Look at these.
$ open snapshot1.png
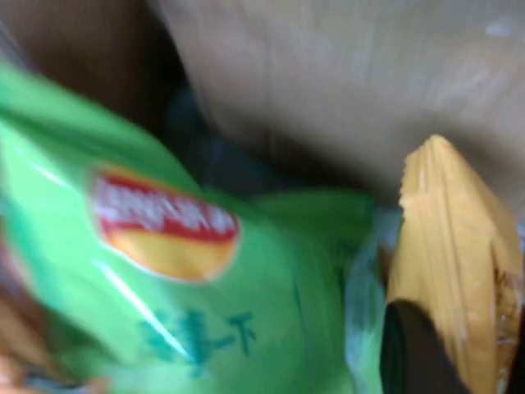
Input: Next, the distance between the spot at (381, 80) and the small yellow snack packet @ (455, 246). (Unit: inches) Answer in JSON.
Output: {"answer_in": 2.2}
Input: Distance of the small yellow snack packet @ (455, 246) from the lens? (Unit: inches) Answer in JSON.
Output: {"answer_in": 4.4}
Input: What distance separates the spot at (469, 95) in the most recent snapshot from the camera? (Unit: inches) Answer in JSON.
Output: {"answer_in": 5.3}
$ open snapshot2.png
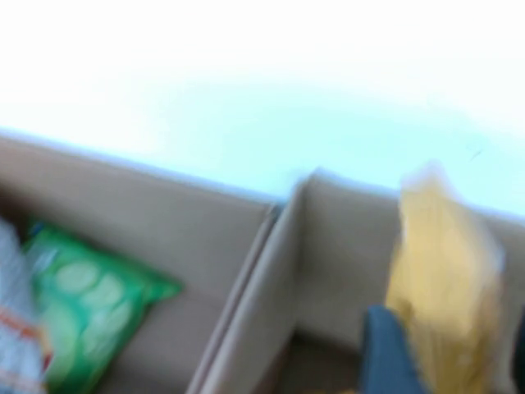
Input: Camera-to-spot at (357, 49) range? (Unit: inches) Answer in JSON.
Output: {"answer_in": 10.8}
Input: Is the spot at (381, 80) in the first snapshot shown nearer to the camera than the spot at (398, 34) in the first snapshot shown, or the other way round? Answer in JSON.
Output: {"answer": "spot at (398, 34) in the first snapshot shown"}
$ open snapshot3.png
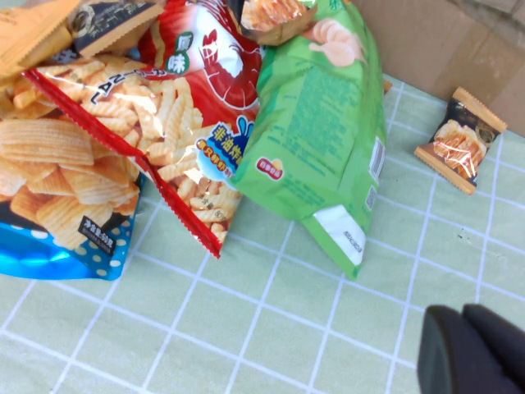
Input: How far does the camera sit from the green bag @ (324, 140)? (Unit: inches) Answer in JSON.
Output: {"answer_in": 12.2}
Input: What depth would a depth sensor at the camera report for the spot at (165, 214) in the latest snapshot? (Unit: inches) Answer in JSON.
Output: {"answer_in": 14.6}
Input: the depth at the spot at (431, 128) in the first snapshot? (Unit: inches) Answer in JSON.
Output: {"answer_in": 6.3}
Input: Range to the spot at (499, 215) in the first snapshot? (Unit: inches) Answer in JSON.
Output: {"answer_in": 4.7}
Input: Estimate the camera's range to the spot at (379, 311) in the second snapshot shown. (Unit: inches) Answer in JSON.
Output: {"answer_in": 4.3}
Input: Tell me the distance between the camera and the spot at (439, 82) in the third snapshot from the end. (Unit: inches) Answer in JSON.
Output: {"answer_in": 5.3}
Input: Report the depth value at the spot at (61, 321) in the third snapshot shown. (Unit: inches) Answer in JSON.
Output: {"answer_in": 12.6}
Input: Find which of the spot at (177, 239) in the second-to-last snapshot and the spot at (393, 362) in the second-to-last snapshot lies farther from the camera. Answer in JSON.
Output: {"answer": "spot at (177, 239) in the second-to-last snapshot"}
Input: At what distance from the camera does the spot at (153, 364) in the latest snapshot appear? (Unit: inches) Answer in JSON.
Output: {"answer_in": 12.5}
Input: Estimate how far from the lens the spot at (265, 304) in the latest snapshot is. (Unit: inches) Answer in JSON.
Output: {"answer_in": 13.8}
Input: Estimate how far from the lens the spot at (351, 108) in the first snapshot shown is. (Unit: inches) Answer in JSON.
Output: {"answer_in": 6.5}
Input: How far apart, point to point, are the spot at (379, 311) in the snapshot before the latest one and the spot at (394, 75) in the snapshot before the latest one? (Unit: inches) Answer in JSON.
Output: {"answer_in": 7.8}
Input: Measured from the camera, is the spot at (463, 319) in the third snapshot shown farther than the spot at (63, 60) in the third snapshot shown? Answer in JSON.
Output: {"answer": false}
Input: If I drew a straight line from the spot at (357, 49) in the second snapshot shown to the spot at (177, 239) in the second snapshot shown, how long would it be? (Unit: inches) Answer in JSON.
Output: {"answer_in": 8.2}
